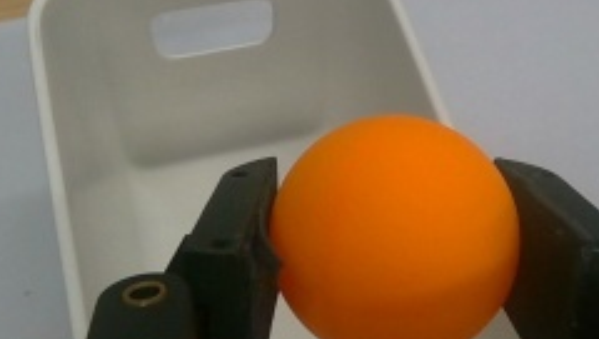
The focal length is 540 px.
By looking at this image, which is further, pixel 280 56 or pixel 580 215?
pixel 280 56

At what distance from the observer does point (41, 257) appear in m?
0.220

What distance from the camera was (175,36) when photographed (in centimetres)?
27.3

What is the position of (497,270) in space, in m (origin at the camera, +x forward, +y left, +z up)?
(0.086, -0.033, -0.017)

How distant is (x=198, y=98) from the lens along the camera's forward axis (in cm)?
21.0

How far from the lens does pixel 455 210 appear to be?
85 mm

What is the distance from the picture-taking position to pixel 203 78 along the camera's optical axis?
20.3cm

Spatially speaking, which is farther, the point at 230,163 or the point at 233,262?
the point at 230,163

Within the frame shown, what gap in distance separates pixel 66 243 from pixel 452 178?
81 millimetres

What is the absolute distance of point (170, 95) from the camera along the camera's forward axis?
205 millimetres

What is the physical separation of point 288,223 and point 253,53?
0.121 metres

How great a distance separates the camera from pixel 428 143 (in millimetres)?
92

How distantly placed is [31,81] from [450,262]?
23.2 centimetres

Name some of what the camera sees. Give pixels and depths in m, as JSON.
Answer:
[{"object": "orange ball", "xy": [395, 238], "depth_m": 0.083}, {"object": "white bin", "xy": [101, 48], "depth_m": 0.178}]

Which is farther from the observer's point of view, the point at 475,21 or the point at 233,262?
the point at 475,21

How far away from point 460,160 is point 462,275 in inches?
0.78

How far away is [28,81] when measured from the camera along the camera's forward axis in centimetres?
25.5

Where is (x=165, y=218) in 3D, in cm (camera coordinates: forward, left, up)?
(22.3, 5.4, -2.0)
